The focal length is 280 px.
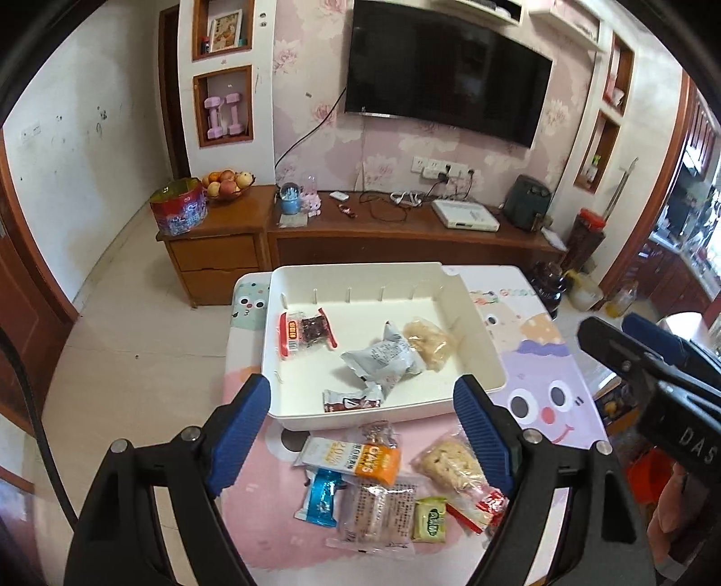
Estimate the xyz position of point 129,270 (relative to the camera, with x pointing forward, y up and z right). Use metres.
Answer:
(1.447, 0.249, -1.618)

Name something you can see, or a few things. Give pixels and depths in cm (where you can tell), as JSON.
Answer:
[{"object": "clear wrapped biscuit", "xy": [379, 510]}, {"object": "white bin", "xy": [478, 347], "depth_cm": 39.5}, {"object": "red-edged packet", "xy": [303, 335], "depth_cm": 43.1}, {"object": "grey pouch", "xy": [383, 361], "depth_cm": 36.6}, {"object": "brown wrapper", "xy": [352, 399], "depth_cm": 36.7}]

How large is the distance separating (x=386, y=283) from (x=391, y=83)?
1095mm

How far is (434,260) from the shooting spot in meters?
1.378

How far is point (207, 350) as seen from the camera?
1137 millimetres

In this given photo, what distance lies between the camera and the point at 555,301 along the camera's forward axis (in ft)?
4.209

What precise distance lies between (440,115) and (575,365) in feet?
4.117

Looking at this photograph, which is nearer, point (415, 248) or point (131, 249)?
point (415, 248)

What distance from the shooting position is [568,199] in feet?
4.644

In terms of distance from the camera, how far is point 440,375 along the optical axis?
16.52 inches

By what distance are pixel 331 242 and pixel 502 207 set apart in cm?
118.0

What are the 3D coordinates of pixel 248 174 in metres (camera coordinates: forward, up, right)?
(1.085, 0.594, -0.496)

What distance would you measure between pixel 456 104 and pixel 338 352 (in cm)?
133.4

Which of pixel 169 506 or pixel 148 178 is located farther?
pixel 148 178

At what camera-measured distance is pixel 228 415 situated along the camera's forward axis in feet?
0.271

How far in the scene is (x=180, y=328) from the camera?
3.929ft

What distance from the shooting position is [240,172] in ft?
3.540

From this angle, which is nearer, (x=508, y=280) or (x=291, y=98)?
(x=508, y=280)
